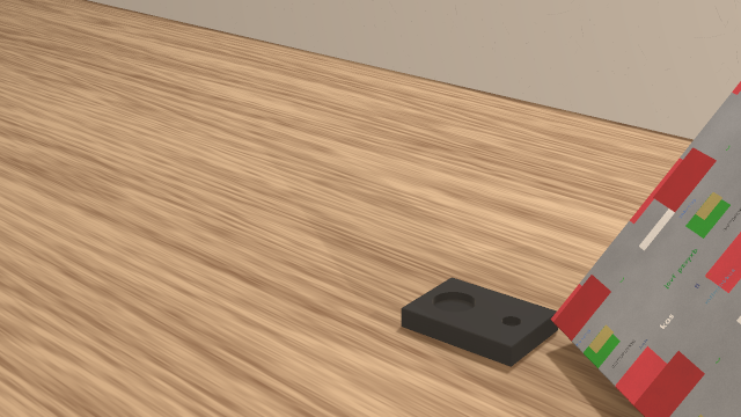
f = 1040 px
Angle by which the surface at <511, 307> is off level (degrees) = 0 degrees
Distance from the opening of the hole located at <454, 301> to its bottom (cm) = 0.5 centimetres
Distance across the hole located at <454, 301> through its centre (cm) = 2.7 centimetres
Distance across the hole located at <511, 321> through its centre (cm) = 1.2 centimetres
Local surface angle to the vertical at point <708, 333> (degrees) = 39 degrees
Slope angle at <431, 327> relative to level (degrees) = 90 degrees
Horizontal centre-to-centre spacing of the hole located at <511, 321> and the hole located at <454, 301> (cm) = 4.1 centimetres
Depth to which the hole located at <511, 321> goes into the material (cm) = 0.5 centimetres
